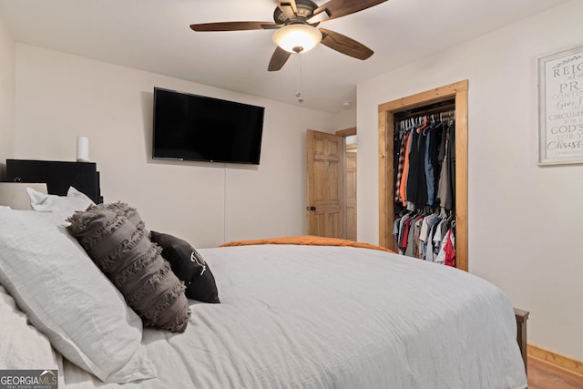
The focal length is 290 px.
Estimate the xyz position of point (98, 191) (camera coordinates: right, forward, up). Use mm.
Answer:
(-1584, 2381, 22)

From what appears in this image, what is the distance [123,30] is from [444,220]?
11.0 feet

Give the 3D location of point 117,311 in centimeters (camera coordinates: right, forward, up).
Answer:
(-43, 72, -29)

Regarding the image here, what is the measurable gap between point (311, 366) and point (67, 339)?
0.55m

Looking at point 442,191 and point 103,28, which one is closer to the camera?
point 103,28

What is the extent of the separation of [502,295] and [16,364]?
1.69 meters

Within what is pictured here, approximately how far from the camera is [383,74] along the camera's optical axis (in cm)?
322

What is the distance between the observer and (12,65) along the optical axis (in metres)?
2.45

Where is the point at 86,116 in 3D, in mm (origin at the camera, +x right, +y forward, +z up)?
(-2014, 2840, 768)

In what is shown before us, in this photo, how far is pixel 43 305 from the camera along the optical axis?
1.99 ft

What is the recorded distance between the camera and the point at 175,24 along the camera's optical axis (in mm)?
2260

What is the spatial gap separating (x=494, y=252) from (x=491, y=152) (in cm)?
83

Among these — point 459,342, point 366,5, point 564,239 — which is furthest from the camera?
point 564,239

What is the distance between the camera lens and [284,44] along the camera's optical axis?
1.99 meters

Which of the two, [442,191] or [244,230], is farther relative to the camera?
[244,230]

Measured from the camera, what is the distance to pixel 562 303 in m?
2.04

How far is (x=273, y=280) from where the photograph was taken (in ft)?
4.34

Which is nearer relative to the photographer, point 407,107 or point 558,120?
point 558,120

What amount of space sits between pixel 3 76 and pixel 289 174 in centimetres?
306

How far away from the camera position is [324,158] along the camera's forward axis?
14.5 ft

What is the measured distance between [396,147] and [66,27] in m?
3.31

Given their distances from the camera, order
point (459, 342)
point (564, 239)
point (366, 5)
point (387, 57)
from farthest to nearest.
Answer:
point (387, 57) > point (564, 239) > point (366, 5) > point (459, 342)

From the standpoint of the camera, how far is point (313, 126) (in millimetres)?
4578
